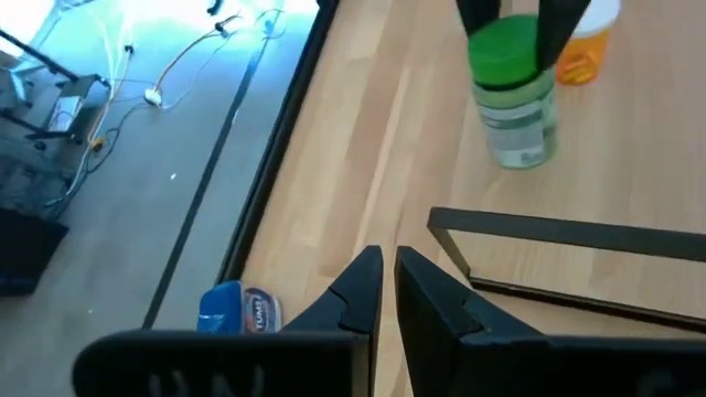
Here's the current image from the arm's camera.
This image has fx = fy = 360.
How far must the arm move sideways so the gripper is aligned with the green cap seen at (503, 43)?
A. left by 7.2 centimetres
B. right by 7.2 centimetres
B
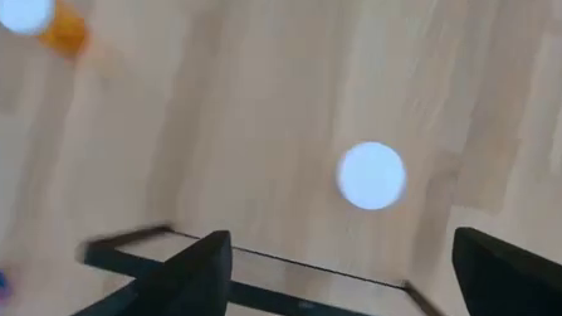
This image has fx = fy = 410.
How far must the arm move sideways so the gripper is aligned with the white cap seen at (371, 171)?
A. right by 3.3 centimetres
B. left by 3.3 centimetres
A
